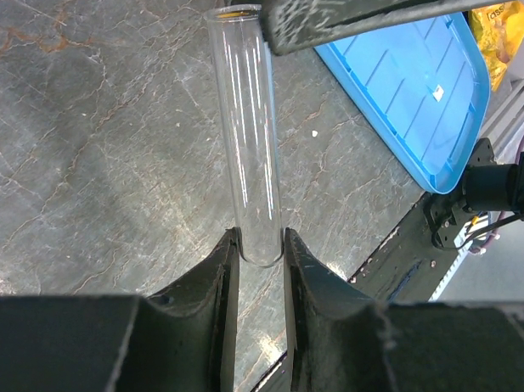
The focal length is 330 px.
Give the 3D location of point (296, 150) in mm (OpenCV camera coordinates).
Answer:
(33, -43, 312)

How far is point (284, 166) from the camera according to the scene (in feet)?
0.997

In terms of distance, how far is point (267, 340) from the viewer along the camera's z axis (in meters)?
0.292

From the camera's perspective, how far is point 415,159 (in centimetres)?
40.6

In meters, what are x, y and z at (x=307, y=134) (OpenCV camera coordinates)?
(0.043, -0.059, 0.319)

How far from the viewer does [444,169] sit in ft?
1.429

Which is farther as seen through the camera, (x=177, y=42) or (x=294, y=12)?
(x=177, y=42)

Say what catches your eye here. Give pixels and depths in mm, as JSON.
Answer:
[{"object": "tube", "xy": [249, 135], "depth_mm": 115}]

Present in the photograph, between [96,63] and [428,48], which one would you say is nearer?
[96,63]

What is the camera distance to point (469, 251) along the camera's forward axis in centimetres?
48.1

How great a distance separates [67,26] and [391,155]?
1.099ft

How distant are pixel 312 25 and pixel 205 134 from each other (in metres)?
0.188

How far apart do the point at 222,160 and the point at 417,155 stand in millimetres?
260

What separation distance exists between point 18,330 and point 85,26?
0.796 ft

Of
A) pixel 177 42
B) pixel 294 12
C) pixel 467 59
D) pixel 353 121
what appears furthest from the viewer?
pixel 467 59

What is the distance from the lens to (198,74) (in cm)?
26.1

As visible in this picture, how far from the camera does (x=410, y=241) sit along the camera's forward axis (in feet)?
1.325

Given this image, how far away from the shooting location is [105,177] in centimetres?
22.4
